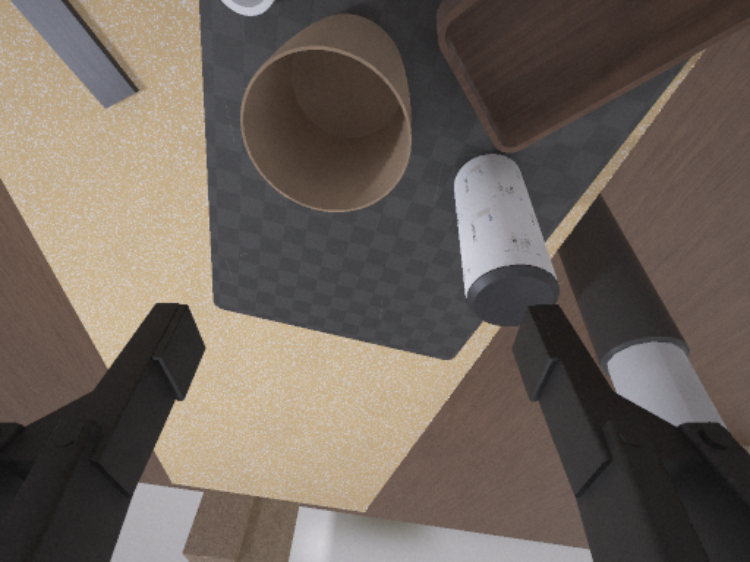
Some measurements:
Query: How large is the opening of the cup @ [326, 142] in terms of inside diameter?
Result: 9 centimetres
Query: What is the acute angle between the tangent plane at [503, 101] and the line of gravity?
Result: 90°
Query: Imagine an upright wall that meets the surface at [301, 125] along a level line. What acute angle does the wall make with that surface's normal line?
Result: 84°
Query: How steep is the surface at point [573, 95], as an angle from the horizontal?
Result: 90°
